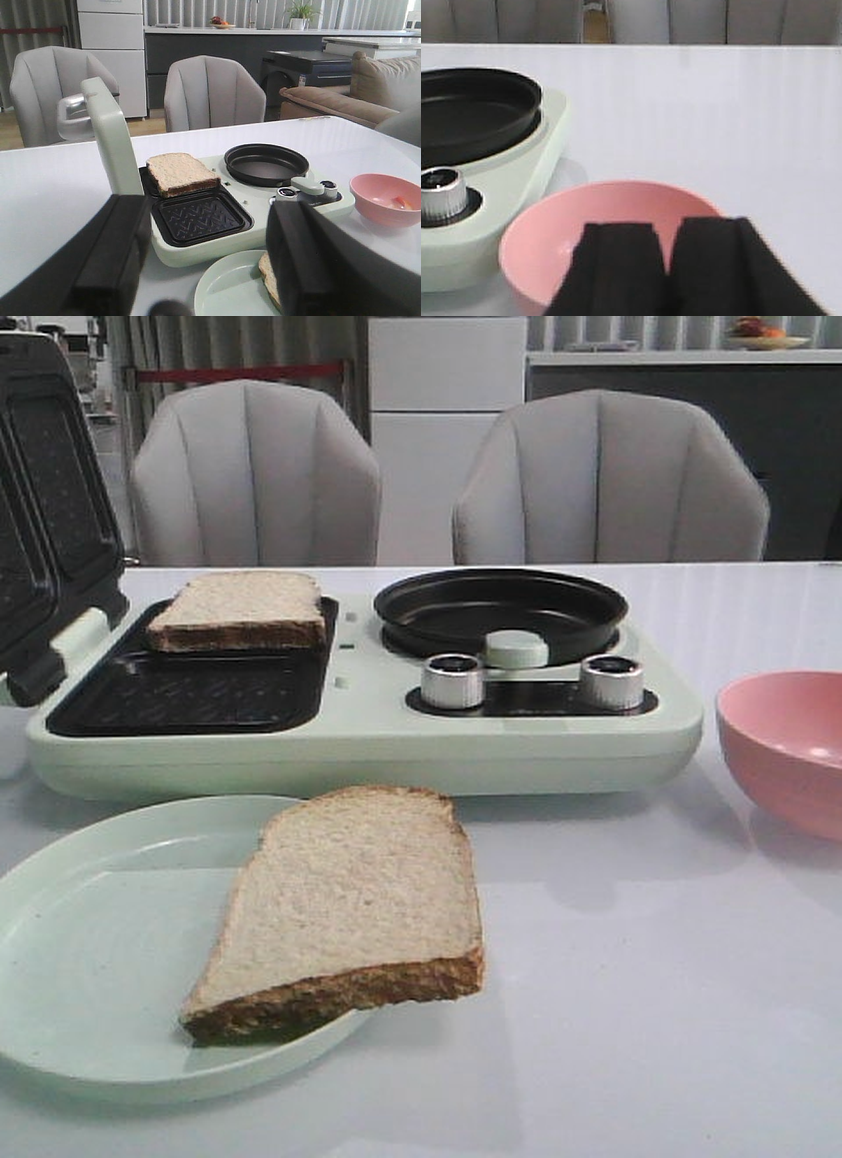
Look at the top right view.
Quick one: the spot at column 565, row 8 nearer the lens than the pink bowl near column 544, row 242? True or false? false
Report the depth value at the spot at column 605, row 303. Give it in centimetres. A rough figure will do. about 9 cm
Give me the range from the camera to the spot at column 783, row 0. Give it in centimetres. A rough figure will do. about 126 cm
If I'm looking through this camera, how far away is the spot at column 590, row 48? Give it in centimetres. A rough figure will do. about 89 cm
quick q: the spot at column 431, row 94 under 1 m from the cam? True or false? true
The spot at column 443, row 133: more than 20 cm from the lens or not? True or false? true
